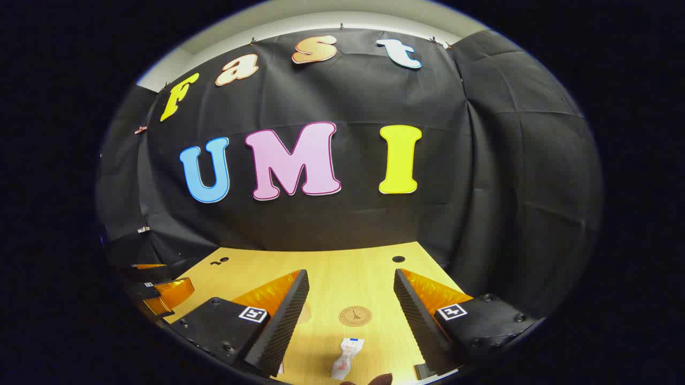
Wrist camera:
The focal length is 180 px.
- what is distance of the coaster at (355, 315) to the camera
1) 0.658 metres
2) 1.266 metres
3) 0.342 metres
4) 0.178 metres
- 3) 0.342 metres
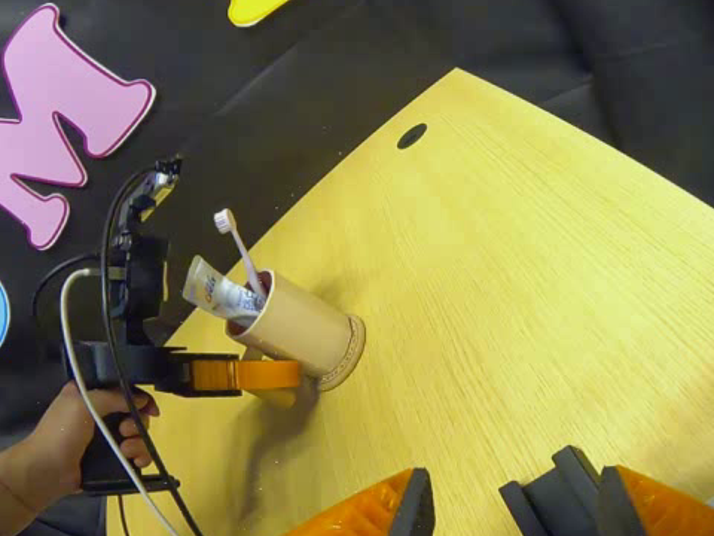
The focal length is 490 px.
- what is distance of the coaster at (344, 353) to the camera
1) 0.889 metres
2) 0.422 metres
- 2) 0.422 metres
